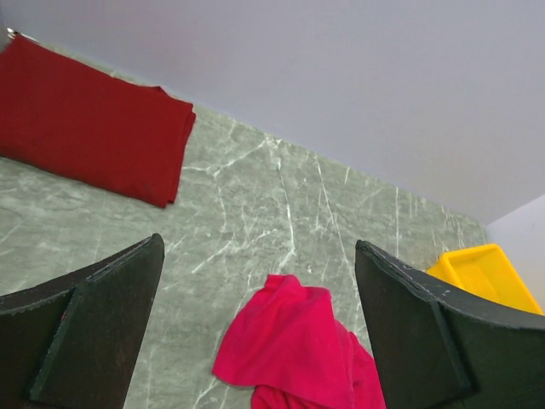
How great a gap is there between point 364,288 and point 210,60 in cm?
54.5

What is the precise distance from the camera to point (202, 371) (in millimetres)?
393

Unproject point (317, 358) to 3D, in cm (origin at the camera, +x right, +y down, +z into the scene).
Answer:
(5.4, 17.8, 39.0)

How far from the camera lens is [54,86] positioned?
0.472m

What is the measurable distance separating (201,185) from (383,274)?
0.455 m

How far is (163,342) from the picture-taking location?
39.0cm

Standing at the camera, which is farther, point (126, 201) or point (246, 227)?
point (246, 227)

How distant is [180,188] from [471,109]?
57.3cm

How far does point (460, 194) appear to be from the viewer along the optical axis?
853mm

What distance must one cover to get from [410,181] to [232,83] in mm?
492

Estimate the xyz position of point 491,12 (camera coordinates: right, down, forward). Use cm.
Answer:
(33.9, -29.9, 50.8)

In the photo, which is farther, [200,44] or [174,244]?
[200,44]

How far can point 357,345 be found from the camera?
0.507 metres

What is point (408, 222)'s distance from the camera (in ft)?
2.502

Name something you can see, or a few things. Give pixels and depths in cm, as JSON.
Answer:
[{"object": "marble table", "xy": [247, 204], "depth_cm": 56.1}]

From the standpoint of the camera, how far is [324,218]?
63.6 centimetres

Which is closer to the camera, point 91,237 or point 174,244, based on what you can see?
point 91,237

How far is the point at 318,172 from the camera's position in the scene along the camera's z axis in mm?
702
